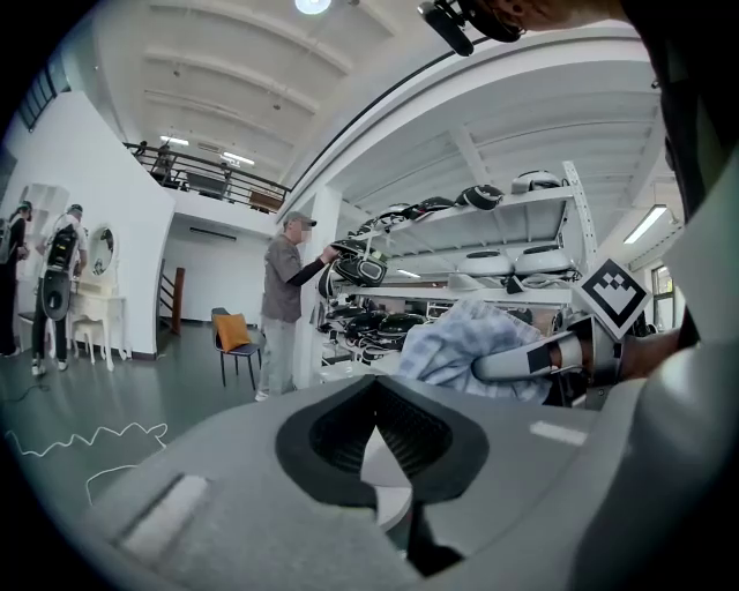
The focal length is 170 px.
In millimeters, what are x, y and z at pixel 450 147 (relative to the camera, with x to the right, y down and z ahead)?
(774, -1414, 1317)

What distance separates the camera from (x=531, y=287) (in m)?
0.544

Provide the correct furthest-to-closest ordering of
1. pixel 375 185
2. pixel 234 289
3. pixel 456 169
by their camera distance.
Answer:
pixel 234 289, pixel 375 185, pixel 456 169

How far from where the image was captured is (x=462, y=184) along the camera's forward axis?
1.809m

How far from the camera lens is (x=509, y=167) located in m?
1.319

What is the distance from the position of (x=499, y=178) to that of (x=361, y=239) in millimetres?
1789

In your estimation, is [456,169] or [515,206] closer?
[515,206]

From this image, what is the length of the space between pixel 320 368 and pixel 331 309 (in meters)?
0.634

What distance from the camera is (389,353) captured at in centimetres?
105.6

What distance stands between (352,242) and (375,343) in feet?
2.400

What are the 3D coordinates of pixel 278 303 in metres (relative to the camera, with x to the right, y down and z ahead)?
(-0.675, 0.079, 1.186)

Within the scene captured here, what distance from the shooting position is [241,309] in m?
3.738

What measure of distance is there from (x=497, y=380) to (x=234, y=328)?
2139 millimetres

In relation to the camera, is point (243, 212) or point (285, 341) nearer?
point (285, 341)

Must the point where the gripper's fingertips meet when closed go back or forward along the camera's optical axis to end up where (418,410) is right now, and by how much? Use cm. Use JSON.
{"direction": "back", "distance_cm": 4.3}

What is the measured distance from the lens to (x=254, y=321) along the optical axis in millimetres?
3988

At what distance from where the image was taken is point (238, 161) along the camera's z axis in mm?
4127

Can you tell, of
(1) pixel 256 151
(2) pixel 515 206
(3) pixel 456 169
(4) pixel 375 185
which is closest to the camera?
(2) pixel 515 206

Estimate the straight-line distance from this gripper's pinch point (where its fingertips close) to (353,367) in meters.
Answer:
1.868

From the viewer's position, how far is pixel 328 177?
1.734 meters

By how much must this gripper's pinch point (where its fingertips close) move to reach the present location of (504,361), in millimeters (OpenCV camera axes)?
(119, 13, 27)

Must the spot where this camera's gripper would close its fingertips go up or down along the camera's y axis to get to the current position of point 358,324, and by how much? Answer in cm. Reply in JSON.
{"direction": "down", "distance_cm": 21.1}

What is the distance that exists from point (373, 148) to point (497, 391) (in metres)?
1.734

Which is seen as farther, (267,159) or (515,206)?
(267,159)

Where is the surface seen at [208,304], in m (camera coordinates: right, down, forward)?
(-3.774, 0.279, 3.174)

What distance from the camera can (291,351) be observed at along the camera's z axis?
128.5cm

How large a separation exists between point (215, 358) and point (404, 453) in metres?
2.983
